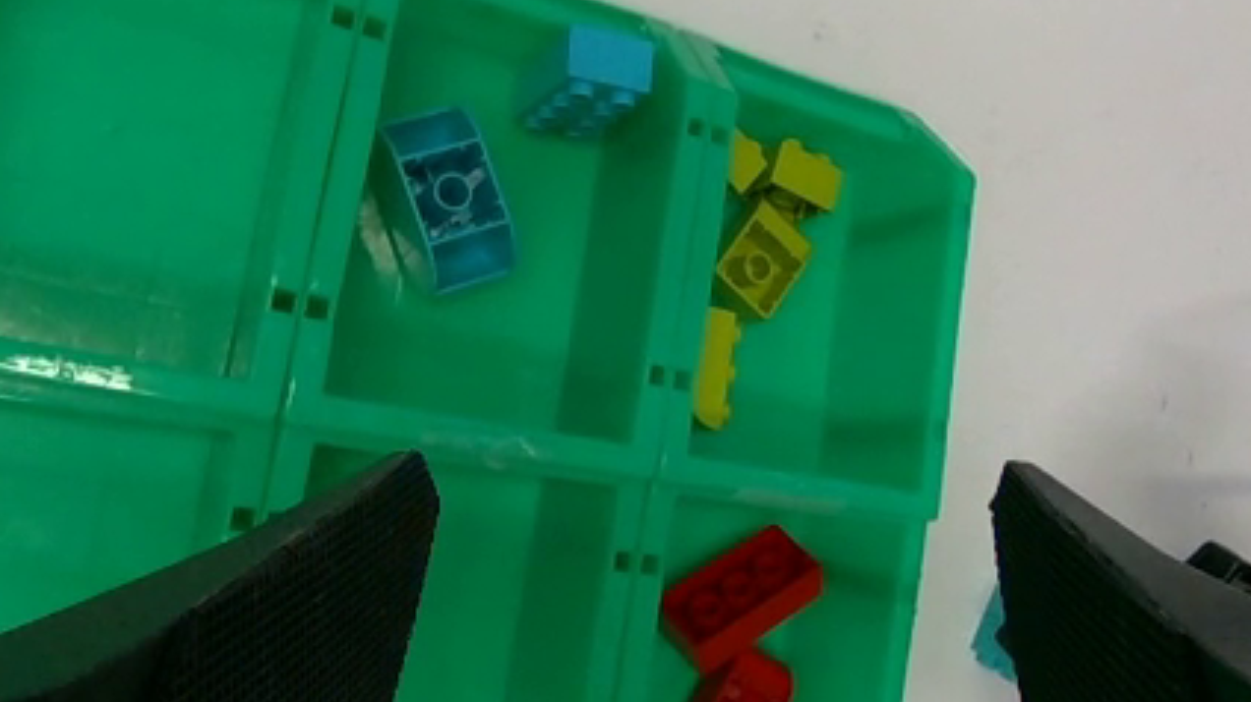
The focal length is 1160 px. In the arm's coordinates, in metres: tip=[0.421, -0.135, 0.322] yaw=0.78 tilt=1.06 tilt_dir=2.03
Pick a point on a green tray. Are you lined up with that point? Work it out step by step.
Green tray: pixel (119, 317)
Going straight down, the gripper lands at: (327, 450)
Offset right in the picture ≈ -0.070 m
Offset up in the picture ≈ 0.043 m
Picture right, in the arm's axes = (cos(yaw), sin(yaw)) = (cos(0.78), sin(0.78)) = (0.711, 0.703)
Picture up, in the arm's axes = (-sin(yaw), cos(yaw)) = (-0.703, 0.711)
Move = offset right × picture right + offset up × picture up = -0.070 × (0.711, 0.703) + 0.043 × (-0.703, 0.711) = (-0.080, -0.019) m
Goal = tip + move = (0.421, -0.135) + (-0.080, -0.019) = (0.341, -0.154) m
Length of the move = √((-0.080)² + (-0.019)²) = 0.082 m
Lined up (within 0.02 m)? 0.082 ≥ 0.02, so no
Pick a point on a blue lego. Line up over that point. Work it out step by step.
Blue lego: pixel (591, 78)
Going straight down, the gripper lands at: (327, 450)
Offset right in the picture ≈ 0.070 m
Offset up in the picture ≈ 0.130 m
Picture right, in the arm's axes = (cos(yaw), sin(yaw)) = (cos(0.78), sin(0.78)) = (0.711, 0.703)
Picture up, in the arm's axes = (-sin(yaw), cos(yaw)) = (-0.703, 0.711)
Move = offset right × picture right + offset up × picture up = 0.070 × (0.711, 0.703) + 0.130 × (-0.703, 0.711) = (-0.042, 0.142) m
Goal = tip + move = (0.421, -0.135) + (-0.042, 0.142) = (0.379, 0.007) m
Length of the move = √((-0.042)² + 0.142²) = 0.148 m
Lined up already (within 0.02 m)? 0.148 ≥ 0.02, so no
